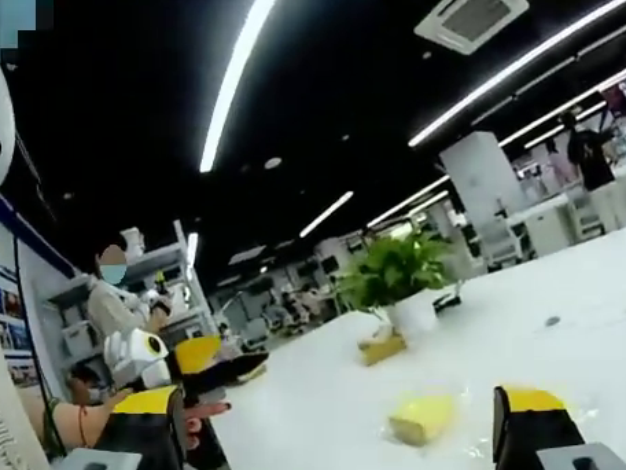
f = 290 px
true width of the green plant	0.193 metres.
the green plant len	0.363 metres.
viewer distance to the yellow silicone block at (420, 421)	0.342 metres.
